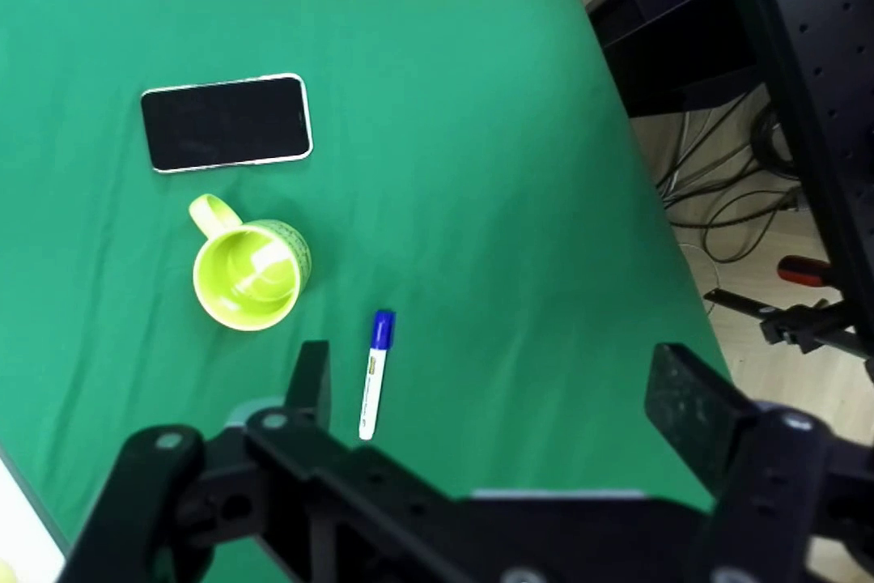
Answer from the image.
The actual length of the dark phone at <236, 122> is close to 15.0 centimeters.
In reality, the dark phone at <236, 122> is 7.2 centimeters wide.
